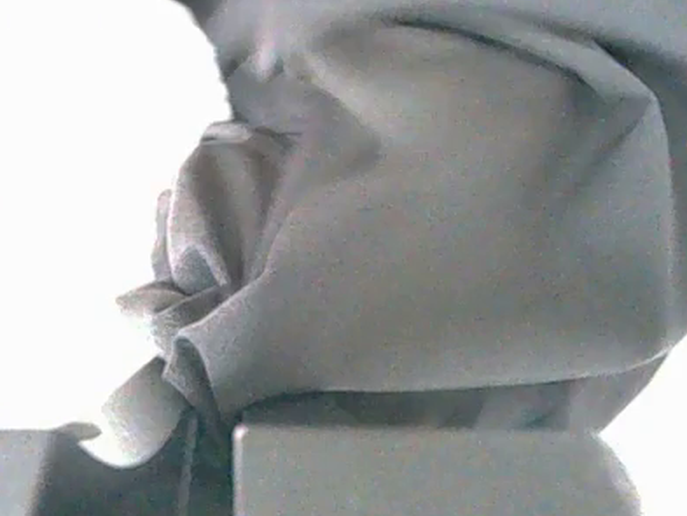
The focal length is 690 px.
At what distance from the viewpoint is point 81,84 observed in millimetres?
428

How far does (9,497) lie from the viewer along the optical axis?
0.035 metres

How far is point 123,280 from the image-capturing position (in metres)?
0.442

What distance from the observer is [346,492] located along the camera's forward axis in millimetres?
33

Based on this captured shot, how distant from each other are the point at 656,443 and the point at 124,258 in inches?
12.48

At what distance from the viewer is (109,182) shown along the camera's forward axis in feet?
1.432

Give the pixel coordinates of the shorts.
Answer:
(474,210)

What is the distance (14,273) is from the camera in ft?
1.563

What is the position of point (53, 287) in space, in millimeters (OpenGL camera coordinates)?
(-205, -21, -465)

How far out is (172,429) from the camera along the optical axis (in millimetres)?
77

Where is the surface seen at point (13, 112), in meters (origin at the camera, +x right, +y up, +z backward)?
(-0.228, 0.100, -0.445)

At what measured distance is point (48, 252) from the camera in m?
0.463
